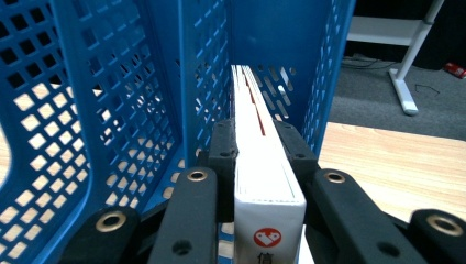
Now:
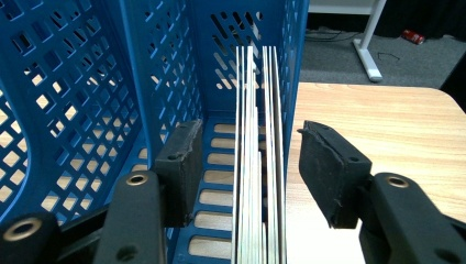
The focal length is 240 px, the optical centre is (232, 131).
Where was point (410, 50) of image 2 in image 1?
[452, 84]
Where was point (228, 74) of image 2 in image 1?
hidden
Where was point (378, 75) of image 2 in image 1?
[414, 108]
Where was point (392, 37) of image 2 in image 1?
[433, 70]
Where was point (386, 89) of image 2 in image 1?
[414, 137]
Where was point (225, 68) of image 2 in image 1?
hidden
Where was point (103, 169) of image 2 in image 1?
[141, 190]
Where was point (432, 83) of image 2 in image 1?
out of view
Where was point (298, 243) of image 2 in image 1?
out of view
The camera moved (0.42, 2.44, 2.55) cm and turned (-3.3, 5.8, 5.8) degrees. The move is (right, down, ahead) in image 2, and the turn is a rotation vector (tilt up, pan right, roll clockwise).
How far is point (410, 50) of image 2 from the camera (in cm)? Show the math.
Match in image 1: (452, 84)
Lens distortion: small
Corrected for the turn = (452, 84) rotated by (3.3, -5.8, -5.8) degrees = (408, 54)
Parallax in y = 54 − 50 = 4 px, too small to triangulate
Depth ≈ 156.9 cm
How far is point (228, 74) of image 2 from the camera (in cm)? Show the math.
Match in image 1: hidden, so can't triangulate
Depth ≈ 26.0 cm
